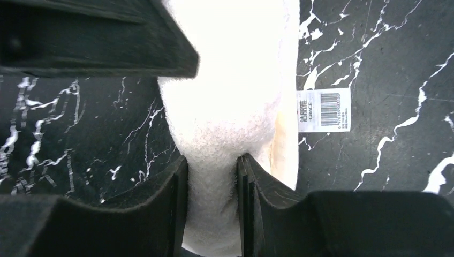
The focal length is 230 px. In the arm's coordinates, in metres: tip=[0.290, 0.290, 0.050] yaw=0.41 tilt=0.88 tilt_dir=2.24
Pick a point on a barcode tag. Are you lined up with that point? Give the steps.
Barcode tag: at (324, 104)
Where the gripper would land, going straight down: (214, 157)
Gap right in the image ≈ 0.069 m
Gap up in the image ≈ 0.035 m
Image right, in the arm's axes = (cos(yaw), sin(yaw)) = (cos(0.41), sin(0.41)) = (0.917, 0.399)
Image up, in the arm's axes = (-sin(yaw), cos(yaw)) = (-0.399, 0.917)
Move = gap right × image right + gap up × image up = 0.069 × (0.917, 0.399) + 0.035 × (-0.399, 0.917) = (0.049, 0.060) m
Goal = tip + move = (0.290, 0.290) + (0.049, 0.060) = (0.339, 0.350) m
Distance to move = √(0.049² + 0.060²) = 0.077 m
Lined up (within 0.02 m)? 0.077 ≥ 0.02, so no
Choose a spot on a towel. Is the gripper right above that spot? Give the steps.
Towel: at (231, 106)
Where the gripper would land, going straight down: (214, 157)
Gap right in the image ≈ 0.016 m
Gap up in the image ≈ 0.031 m
Image right, in the arm's axes = (cos(yaw), sin(yaw)) = (cos(0.41), sin(0.41)) = (0.917, 0.399)
Image up, in the arm's axes = (-sin(yaw), cos(yaw)) = (-0.399, 0.917)
Move = gap right × image right + gap up × image up = 0.016 × (0.917, 0.399) + 0.031 × (-0.399, 0.917) = (0.002, 0.035) m
Goal = tip + move = (0.290, 0.290) + (0.002, 0.035) = (0.292, 0.325) m
Distance to move = √(0.002² + 0.035²) = 0.035 m
Lined up (within 0.02 m)? 0.035 ≥ 0.02, so no
